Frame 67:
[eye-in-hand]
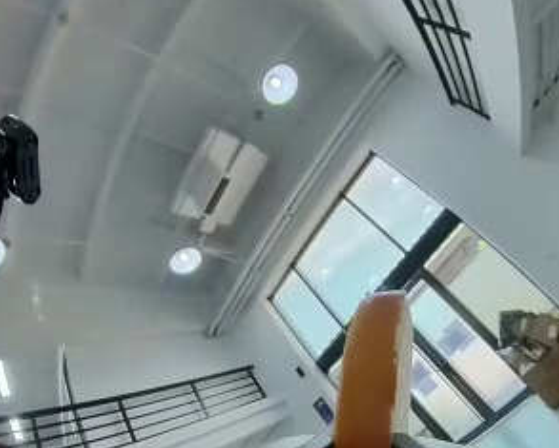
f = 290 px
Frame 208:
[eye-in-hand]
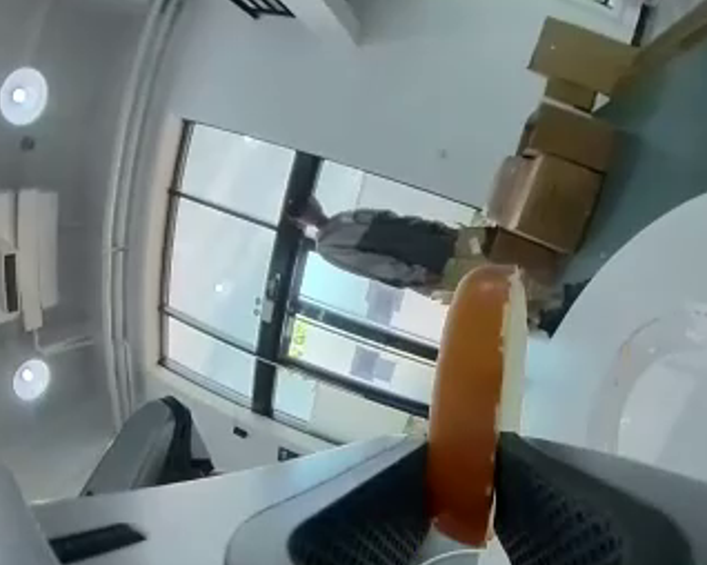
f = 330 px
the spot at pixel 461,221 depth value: 10.8 feet
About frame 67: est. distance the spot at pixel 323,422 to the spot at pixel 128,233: 15.4 feet
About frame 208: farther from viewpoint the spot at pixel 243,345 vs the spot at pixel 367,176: The spot at pixel 243,345
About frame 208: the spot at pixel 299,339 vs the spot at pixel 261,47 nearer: The spot at pixel 261,47
